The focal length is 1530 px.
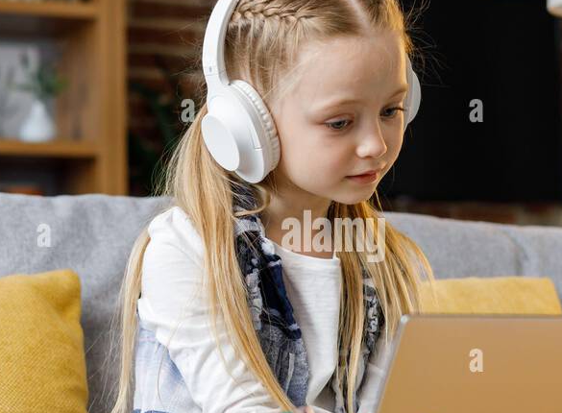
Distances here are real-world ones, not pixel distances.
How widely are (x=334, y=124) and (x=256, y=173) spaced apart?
0.09m

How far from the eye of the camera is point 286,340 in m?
1.42

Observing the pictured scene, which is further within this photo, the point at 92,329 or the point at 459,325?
the point at 92,329

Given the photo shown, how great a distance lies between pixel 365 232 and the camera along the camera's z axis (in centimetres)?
154

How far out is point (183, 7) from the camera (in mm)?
4594

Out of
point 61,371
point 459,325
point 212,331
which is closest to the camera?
point 459,325

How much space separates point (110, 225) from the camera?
6.74 ft

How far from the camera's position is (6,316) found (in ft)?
5.95

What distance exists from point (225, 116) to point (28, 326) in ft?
1.76

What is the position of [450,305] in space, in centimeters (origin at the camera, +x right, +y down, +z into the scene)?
(23, 13, 205)

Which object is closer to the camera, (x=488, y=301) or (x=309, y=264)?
(x=309, y=264)

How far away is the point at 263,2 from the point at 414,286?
12.8 inches

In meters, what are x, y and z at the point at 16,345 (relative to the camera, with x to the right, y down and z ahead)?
(-0.31, 0.16, 1.79)

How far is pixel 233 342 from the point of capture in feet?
4.34

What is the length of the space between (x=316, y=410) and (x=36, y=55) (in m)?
3.20

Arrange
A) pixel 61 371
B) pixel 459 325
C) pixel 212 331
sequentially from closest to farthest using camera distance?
pixel 459 325 < pixel 212 331 < pixel 61 371

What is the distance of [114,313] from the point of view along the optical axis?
1965mm

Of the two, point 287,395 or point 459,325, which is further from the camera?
point 287,395

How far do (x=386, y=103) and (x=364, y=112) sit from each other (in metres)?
0.03

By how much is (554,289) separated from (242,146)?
3.09ft

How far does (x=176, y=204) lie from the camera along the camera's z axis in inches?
58.6

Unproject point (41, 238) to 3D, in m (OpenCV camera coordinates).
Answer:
(-0.31, 0.04, 2.00)

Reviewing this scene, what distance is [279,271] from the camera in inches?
56.7
